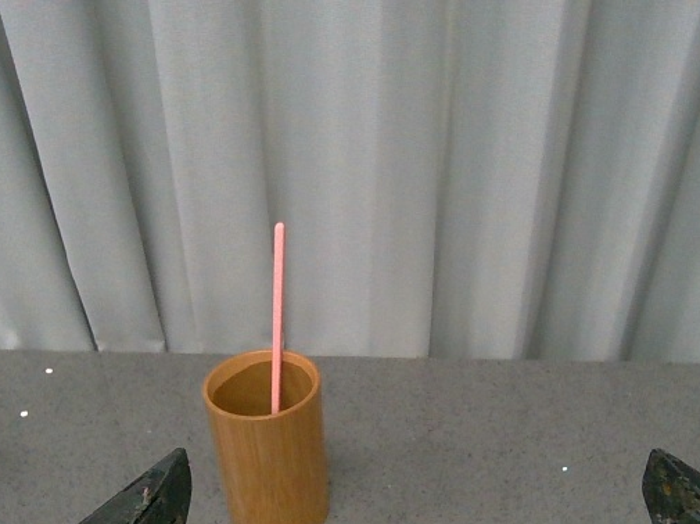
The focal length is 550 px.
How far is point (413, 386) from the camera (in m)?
0.603
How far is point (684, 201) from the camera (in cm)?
60.5
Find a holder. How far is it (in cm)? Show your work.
Pixel: (266, 449)
Opposite edges: (220, 459), (321, 437)
Size in pixels = sqrt((321 - 220)**2 + (459 - 437)**2) = 103 px
True size ~ 7.2 cm
Depth = focal length * true size / size in pixels = 550 * 7.2 / 103 = 38.4 cm
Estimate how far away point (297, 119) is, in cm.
54.1
